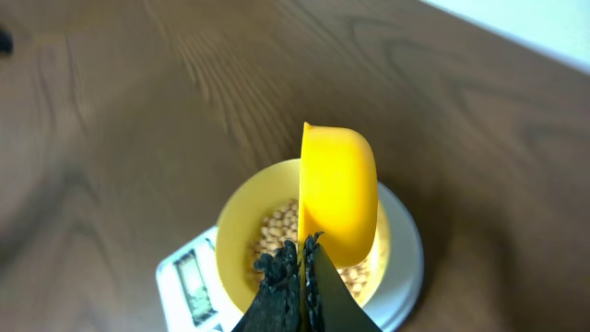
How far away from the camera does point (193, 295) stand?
26.0 centimetres

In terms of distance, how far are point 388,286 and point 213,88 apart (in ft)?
1.180

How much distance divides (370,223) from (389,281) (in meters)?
0.116

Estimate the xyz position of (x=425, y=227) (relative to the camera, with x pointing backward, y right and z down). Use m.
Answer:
(-0.264, 0.118, 0.056)

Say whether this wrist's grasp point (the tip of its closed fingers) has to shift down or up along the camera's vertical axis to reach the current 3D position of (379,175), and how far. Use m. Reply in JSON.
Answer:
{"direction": "up", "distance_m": 0.023}

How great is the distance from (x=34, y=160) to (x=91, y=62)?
239 mm

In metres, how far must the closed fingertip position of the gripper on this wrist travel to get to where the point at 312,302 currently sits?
0.030

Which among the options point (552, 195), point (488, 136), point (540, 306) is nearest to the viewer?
point (540, 306)

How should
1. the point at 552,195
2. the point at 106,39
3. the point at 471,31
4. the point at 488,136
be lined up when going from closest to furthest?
the point at 552,195 → the point at 488,136 → the point at 471,31 → the point at 106,39

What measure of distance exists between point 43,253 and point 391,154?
0.415m

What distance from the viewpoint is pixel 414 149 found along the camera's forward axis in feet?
1.015

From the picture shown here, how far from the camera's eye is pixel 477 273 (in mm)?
234

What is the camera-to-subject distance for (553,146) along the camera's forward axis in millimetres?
277

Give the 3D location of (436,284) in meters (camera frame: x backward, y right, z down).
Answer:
(-0.237, 0.115, 0.096)

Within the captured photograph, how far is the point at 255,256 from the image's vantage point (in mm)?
235

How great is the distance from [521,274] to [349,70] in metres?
0.288

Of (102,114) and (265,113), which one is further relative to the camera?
(102,114)

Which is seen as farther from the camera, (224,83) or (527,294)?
(224,83)

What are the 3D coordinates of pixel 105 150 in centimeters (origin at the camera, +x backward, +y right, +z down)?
(-42.6, -26.7, -2.0)

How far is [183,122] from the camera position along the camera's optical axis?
1.378 feet

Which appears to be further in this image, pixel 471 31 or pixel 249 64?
pixel 249 64

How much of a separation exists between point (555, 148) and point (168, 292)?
380 mm

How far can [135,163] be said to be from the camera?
39.6 cm

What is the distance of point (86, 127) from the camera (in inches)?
18.46

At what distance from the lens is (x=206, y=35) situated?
53.8 cm

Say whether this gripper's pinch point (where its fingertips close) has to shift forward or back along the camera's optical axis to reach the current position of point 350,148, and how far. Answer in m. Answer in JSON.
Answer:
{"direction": "forward", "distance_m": 0.032}

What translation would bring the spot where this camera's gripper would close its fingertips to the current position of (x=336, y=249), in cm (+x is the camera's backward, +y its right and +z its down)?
(-2.2, 1.8, -0.2)
